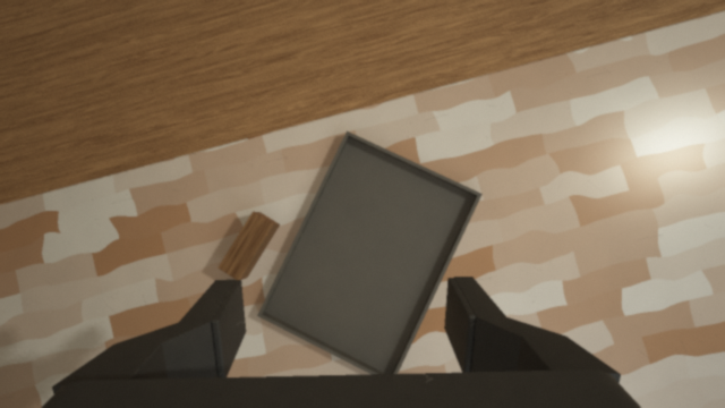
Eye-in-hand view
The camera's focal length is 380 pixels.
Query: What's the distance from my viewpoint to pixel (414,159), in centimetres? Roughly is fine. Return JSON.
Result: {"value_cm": 45}
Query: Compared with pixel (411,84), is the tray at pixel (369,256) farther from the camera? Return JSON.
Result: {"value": false}
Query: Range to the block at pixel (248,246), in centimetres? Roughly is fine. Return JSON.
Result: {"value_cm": 42}
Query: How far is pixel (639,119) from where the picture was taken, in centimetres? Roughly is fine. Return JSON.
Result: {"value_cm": 44}
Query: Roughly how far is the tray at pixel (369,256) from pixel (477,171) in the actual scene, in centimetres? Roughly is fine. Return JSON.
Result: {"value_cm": 16}
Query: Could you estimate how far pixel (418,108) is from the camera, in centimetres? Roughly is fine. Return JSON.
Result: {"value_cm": 45}
